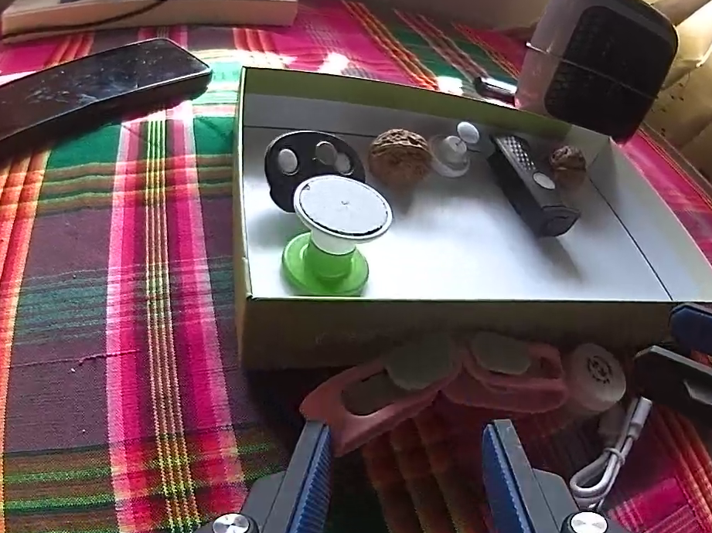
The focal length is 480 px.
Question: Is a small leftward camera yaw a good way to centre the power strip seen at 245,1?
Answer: Yes.

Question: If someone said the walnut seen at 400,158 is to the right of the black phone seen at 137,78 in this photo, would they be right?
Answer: Yes.

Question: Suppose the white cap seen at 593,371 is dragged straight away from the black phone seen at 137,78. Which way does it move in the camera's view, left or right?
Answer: Right.

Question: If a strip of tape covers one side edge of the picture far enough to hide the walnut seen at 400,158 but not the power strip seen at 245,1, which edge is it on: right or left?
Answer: Right.

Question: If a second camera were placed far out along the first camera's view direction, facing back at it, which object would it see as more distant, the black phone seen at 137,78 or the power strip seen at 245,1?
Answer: The black phone.

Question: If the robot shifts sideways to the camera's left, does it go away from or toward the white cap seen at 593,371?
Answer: Away from.

